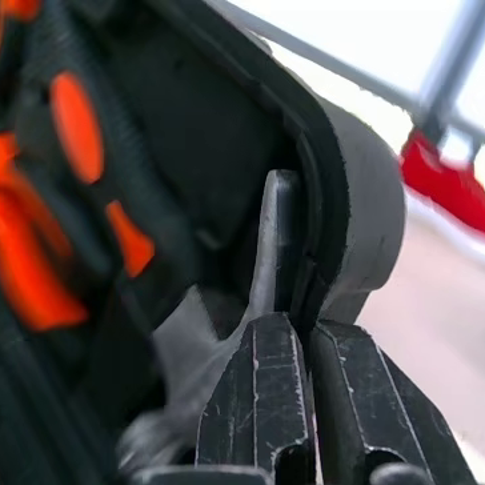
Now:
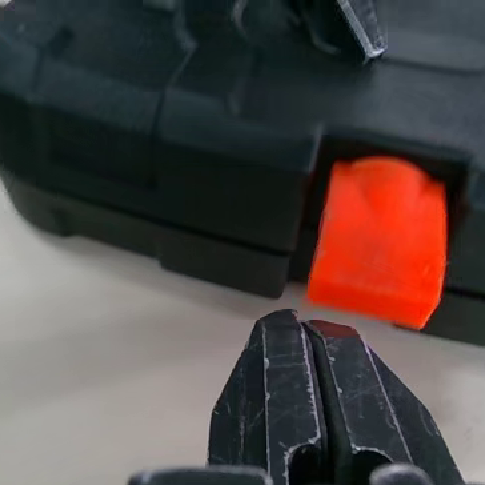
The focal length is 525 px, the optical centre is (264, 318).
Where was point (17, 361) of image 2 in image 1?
out of view
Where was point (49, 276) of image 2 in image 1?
out of view
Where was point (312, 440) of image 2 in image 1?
on the gripper
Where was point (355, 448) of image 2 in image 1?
on the gripper
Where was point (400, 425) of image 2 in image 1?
on the gripper
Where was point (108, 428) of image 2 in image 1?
out of view
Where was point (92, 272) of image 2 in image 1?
out of view
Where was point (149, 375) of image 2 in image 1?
out of view
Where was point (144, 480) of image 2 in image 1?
on the gripper
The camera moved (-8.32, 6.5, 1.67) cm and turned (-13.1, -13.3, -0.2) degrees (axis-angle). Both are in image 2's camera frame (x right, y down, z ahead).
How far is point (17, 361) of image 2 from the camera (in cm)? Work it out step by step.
Same point in image 1: out of view, so can't triangulate
Estimated depth ≈ 15.1 cm
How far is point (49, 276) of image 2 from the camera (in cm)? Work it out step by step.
Same point in image 1: out of view, so can't triangulate
Estimated depth ≈ 16.9 cm
